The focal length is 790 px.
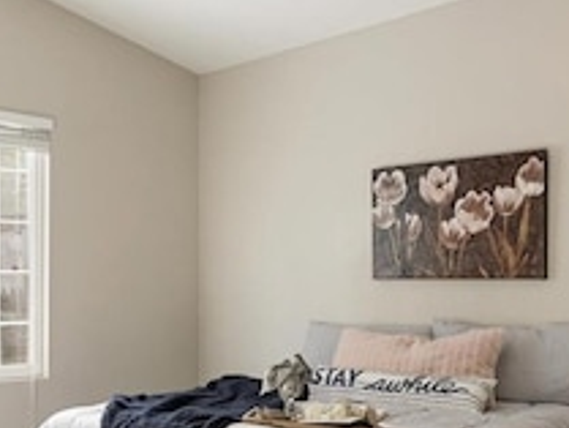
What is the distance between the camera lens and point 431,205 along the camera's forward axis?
13.4 feet

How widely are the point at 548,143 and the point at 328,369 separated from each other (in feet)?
4.57

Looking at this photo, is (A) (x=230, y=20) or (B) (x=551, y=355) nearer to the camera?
(B) (x=551, y=355)

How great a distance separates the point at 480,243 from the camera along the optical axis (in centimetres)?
393

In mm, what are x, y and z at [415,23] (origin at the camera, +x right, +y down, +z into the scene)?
(612, -924, 4258)

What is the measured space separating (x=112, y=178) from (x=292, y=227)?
3.54ft

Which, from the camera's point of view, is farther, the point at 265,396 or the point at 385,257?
the point at 385,257

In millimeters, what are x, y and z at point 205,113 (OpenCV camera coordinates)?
(-528, -630, 5171)

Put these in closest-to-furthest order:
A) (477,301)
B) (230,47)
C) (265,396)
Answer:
1. (265,396)
2. (477,301)
3. (230,47)

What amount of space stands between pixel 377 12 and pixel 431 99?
1.72 ft

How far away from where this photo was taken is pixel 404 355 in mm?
3652

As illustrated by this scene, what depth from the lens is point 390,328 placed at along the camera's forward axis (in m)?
4.08

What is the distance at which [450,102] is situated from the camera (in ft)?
13.5

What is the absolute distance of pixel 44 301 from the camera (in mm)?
4176

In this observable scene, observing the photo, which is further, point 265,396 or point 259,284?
point 259,284

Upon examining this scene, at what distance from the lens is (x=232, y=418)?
2.64 m

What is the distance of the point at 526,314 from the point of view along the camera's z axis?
12.4 ft

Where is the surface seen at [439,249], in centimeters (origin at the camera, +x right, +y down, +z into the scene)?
(73, 19, 404)

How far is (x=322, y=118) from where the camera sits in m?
4.57

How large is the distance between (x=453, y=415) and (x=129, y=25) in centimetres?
283

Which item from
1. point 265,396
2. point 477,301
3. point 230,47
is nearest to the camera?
point 265,396

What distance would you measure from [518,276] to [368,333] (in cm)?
70

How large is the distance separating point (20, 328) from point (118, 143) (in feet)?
4.06
